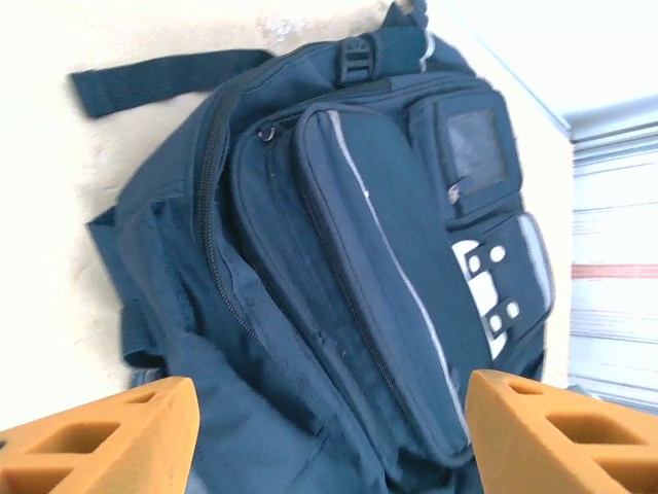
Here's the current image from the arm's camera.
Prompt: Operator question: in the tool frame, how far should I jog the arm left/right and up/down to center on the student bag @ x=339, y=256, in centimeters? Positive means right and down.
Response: 0.6, 2.5

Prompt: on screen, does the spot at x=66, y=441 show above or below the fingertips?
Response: Below

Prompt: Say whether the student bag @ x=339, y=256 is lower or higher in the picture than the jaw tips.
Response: Higher

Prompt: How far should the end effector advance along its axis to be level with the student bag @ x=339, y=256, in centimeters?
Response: 11.5

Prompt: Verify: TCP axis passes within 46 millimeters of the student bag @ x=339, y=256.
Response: Yes

